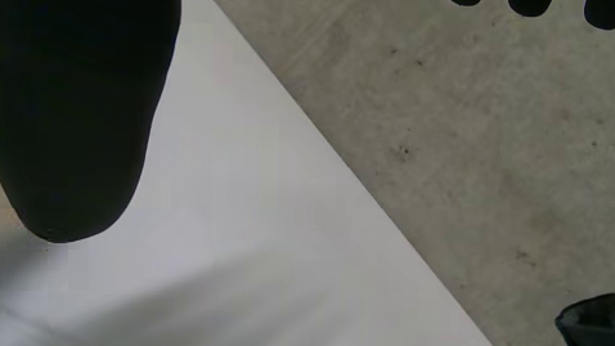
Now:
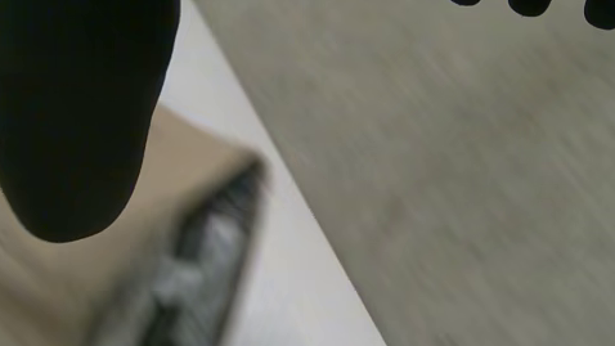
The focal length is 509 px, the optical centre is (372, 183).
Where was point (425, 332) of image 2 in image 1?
[381, 147]
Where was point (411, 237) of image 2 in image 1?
[358, 61]
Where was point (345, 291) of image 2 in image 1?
[302, 120]
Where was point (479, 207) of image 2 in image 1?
[420, 22]
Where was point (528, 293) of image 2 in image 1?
[471, 95]
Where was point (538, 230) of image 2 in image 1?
[476, 35]
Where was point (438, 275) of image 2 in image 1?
[388, 93]
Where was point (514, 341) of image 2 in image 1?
[462, 140]
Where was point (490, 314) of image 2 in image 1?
[440, 120]
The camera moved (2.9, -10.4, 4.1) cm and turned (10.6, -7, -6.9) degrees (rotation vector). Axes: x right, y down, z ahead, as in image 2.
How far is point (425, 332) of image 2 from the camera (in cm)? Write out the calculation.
Same point in image 1: (381, 147)
Lens distortion: small
Corrected for the turn = (381, 147) rotated by (-10.6, 7, 6.9) degrees = (442, 247)
Disparity in y = 247 - 332 = -85 px
Pixels from centre = 247 - 183 = 64 px
Depth = (focal length * move down - pixels from centre * move ahead) / disparity = (509 * (-10.4) - 64 * 4.1) / (-85) = (-5293.6 - 262.4) / (-85) = -5556 / (-85) = 65.4 cm
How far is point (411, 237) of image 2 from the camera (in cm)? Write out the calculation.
Same point in image 1: (358, 61)
Lens distortion: small
Corrected for the turn = (358, 61) rotated by (-10.6, 7, 6.9) degrees = (429, 160)
Disparity in y = 160 - 237 = -77 px
Pixels from centre = 160 - 183 = -23 px
Depth = (focal length * move down - pixels from centre * move ahead) / disparity = (509 * (-10.4) - (-23) * 4.1) / (-77) = (-5293.6 - (-94.3)) / (-77) = -5199.3 / (-77) = 67.5 cm
